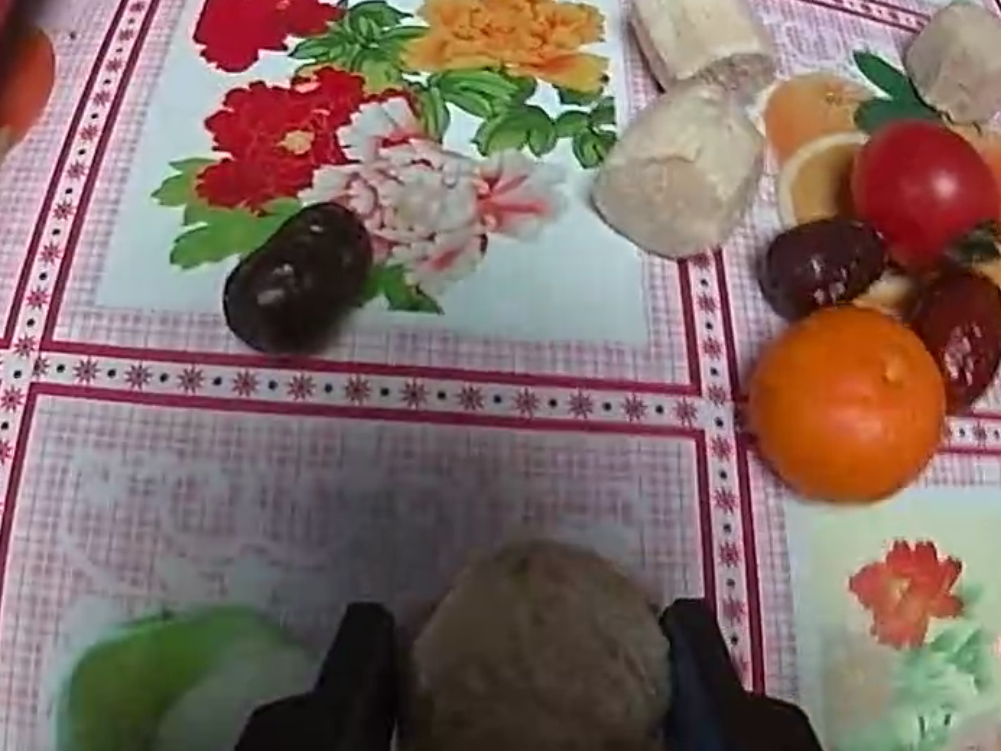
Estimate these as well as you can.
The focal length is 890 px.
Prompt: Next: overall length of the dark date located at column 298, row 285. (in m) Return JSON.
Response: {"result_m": 0.027}

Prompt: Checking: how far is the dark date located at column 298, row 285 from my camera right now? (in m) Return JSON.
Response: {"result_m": 0.131}

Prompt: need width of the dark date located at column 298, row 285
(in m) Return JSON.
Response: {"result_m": 0.018}

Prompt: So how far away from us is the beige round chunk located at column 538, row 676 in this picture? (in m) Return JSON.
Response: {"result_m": 0.100}

